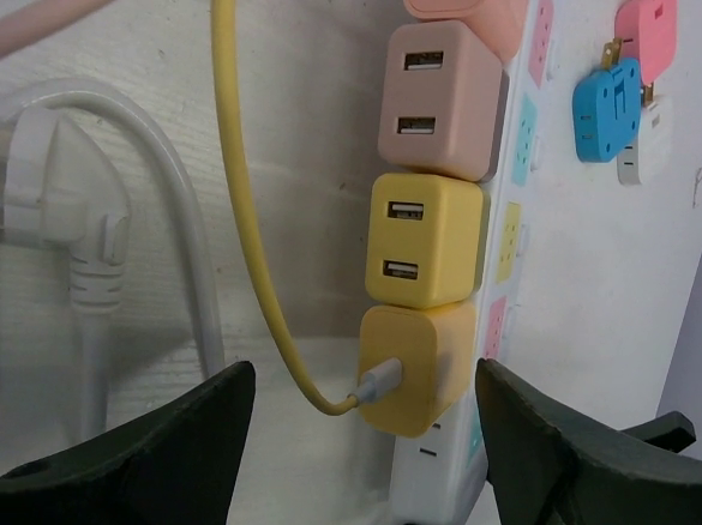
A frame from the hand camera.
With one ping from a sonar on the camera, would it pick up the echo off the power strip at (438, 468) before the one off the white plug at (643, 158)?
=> Yes.
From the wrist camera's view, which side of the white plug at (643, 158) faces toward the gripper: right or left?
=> Left.
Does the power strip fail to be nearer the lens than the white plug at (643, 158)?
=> No.
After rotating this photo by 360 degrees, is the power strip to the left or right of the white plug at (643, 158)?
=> Left.
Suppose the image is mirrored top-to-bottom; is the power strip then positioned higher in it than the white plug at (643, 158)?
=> Yes.
